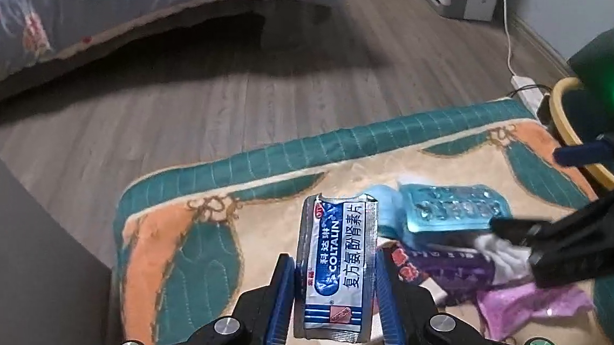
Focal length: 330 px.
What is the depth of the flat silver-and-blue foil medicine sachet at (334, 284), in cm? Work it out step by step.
True size ~ 5.2 cm
Opposite edges: (332, 340), (338, 199)
Apparent size = sqrt((338 - 332)**2 + (340 - 199)**2) = 141 px
Depth = focal length * true size / apparent size = 330 * 5.2 / 141 = 12.2 cm
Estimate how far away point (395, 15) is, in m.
1.101
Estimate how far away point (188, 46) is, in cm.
94.0
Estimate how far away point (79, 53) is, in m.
0.740
